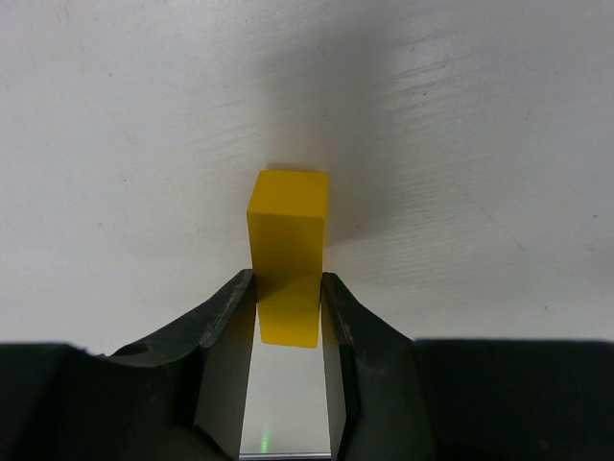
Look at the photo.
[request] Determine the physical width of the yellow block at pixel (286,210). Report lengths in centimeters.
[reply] 2.5 cm
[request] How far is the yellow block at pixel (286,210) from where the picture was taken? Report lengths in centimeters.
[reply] 11.9 cm
